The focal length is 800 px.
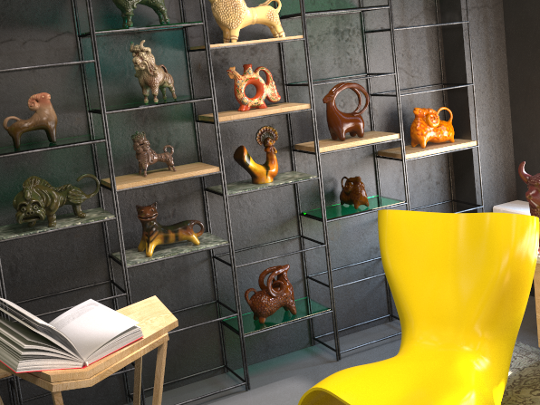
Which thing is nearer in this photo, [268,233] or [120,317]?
[120,317]

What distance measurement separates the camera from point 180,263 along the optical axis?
392cm

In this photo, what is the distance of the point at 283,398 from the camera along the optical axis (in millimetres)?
3747

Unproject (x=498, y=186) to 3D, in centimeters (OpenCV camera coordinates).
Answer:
(130, -9, 450)

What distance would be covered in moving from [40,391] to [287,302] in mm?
1191

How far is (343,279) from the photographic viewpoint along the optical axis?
4.34 metres

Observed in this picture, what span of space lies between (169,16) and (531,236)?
191 centimetres

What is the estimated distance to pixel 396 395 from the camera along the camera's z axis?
281 cm

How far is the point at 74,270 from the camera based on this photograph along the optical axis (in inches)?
146

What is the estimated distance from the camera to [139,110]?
3733 mm

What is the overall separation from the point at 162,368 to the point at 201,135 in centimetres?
121

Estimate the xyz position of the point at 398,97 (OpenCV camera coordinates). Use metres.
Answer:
(0.65, -0.53, 4.02)

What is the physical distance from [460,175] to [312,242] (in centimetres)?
98

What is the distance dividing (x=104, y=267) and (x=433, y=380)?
64.8 inches

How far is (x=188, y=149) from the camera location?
3.86m

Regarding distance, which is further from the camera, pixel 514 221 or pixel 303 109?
pixel 303 109

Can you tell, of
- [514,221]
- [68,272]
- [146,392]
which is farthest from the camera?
[146,392]

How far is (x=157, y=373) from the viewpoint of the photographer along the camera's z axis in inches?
124

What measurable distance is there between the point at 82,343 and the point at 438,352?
1.32 meters

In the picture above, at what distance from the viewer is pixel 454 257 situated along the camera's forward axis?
3116 mm

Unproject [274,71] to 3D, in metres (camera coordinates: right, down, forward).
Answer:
(0.02, -0.66, 4.00)

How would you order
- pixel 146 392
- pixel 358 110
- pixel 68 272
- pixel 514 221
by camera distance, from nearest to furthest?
pixel 514 221, pixel 68 272, pixel 146 392, pixel 358 110

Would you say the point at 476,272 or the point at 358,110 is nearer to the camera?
the point at 476,272
